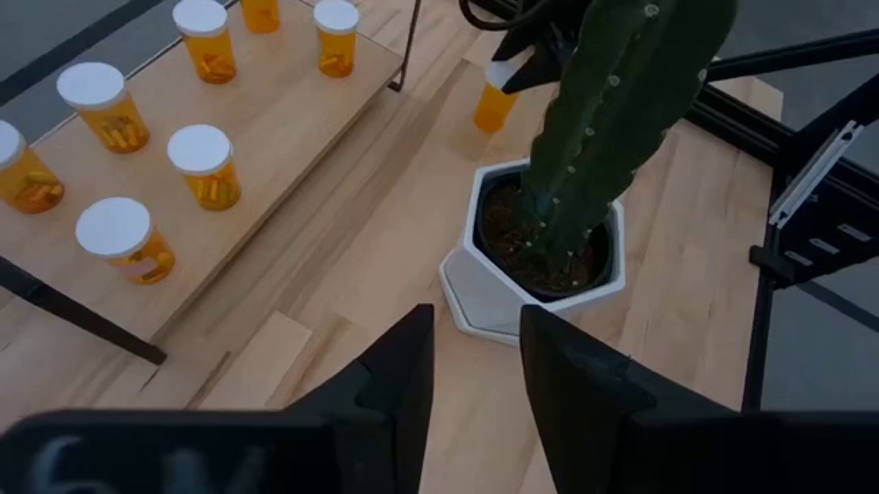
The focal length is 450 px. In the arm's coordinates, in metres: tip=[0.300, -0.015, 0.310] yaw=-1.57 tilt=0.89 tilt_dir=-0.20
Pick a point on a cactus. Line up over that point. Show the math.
Cactus: at (633, 76)
Going straight down, the gripper lands at: (366, 451)
Error right in the picture ≈ 0.083 m
Error up in the picture ≈ 0.134 m
Picture right, in the arm's axes = (cos(yaw), sin(yaw)) = (cos(-1.57), sin(-1.57)) = (0.001, -1.000)
Picture up, in the arm's axes = (-sin(yaw), cos(yaw)) = (1.000, 0.001)
Move = error right × picture right + error up × picture up = 0.083 × (0.001, -1.000) + 0.134 × (1.000, 0.001) = (0.134, -0.083) m
New position = tip + move = (0.300, -0.015) + (0.134, -0.083) = (0.434, -0.098) m
Length of the move = √(0.134² + (-0.083)²) = 0.158 m
Already lined up (within 0.02 m)? 0.158 ≥ 0.02, so no
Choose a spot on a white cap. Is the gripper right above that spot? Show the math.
White cap: at (114, 227)
Going straight down, the gripper lands at: (366, 451)
Error right in the picture ≈ -0.194 m
Error up in the picture ≈ 0.126 m
Picture right, in the arm's axes = (cos(yaw), sin(yaw)) = (cos(-1.57), sin(-1.57)) = (0.001, -1.000)
Picture up, in the arm's axes = (-sin(yaw), cos(yaw)) = (1.000, 0.001)
Move = error right × picture right + error up × picture up = -0.194 × (0.001, -1.000) + 0.126 × (1.000, 0.001) = (0.126, 0.194) m
New position = tip + move = (0.300, -0.015) + (0.126, 0.194) = (0.426, 0.179) m
Length of the move = √(0.126² + 0.194²) = 0.231 m
Lined up (within 0.02 m)? 0.231 ≥ 0.02, so no
